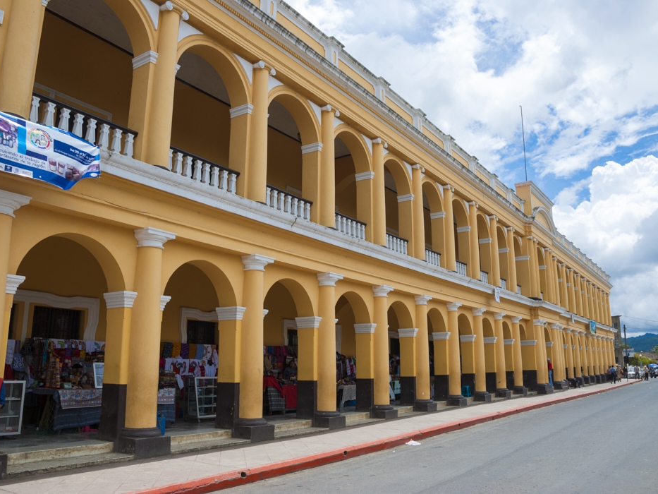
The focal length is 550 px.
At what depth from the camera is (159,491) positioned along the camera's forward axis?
6.34 m

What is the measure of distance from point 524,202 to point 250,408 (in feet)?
71.0

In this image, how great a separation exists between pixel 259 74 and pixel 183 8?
2141 millimetres

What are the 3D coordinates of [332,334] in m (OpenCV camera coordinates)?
(0.08, 2.04, 12.79)

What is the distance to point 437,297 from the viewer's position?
702 inches

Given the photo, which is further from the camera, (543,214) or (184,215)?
(543,214)

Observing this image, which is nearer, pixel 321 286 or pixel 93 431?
pixel 93 431

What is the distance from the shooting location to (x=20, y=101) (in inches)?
292

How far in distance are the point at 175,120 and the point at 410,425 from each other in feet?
30.2

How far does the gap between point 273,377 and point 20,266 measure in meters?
6.21

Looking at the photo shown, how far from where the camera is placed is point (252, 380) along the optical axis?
34.7 feet

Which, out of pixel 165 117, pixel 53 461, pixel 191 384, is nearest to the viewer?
pixel 53 461

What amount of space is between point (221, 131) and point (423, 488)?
1067 centimetres

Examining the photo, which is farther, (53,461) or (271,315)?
(271,315)

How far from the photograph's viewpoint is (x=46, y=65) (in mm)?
10924

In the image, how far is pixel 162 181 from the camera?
29.8ft

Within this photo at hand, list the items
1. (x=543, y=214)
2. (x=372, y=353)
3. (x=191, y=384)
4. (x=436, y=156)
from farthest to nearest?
(x=543, y=214), (x=436, y=156), (x=372, y=353), (x=191, y=384)

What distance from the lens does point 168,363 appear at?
475 inches

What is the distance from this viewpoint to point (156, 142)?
9.31 metres

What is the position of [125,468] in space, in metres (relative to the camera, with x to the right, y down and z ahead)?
(-2.81, 3.06, 7.56)

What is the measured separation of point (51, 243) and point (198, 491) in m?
6.21

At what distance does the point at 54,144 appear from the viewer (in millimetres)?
7339

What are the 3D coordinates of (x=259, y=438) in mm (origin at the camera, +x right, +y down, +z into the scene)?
(-1316, 3612, 10322)
